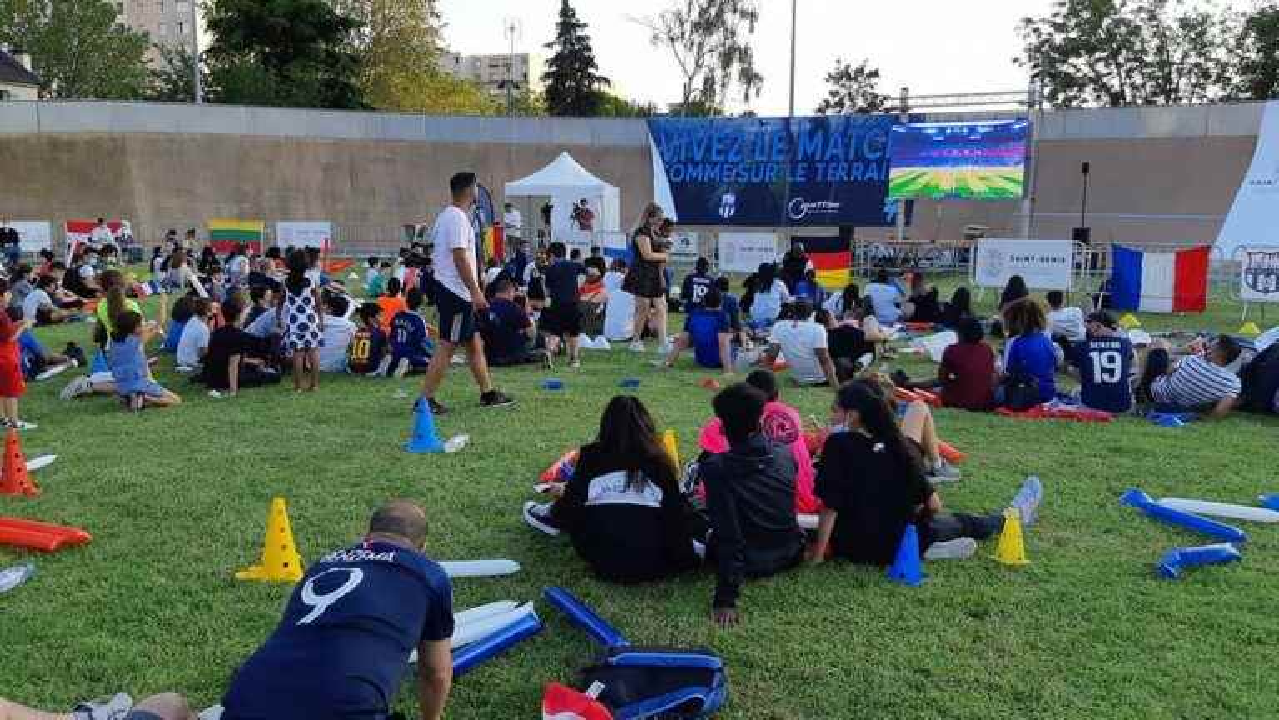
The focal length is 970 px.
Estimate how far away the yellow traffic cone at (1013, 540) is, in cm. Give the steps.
Edge pixels: (1006, 508), (1016, 566)
Actual span ≈ 29.9 cm
Span in the image = √((1016 − 1006)² + (566 − 508)²) = 59 px
Distance = focal length × actual span / span in the image = 970 × 29.9 / 59 = 491.6 cm
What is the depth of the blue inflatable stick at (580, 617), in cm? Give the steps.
Edge pixels: (546, 586), (620, 647)
Actual span ≈ 41.8 cm
Span in the image = √((620 − 546)² + (647 − 586)²) = 96 px
Distance = focal length × actual span / span in the image = 970 × 41.8 / 96 = 422.4 cm
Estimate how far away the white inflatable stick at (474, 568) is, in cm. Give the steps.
Edge pixels: (443, 569), (520, 567)
Actual span ≈ 37.9 cm
Span in the image = √((520 − 443)² + (569 − 567)²) = 77 px
Distance = focal length × actual span / span in the image = 970 × 37.9 / 77 = 477.4 cm
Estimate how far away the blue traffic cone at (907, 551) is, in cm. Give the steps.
Edge pixels: (916, 526), (892, 580)
Actual span ≈ 28.6 cm
Span in the image = √((916 − 892)² + (580 − 526)²) = 59 px
Distance = focal length × actual span / span in the image = 970 × 28.6 / 59 = 470.2 cm
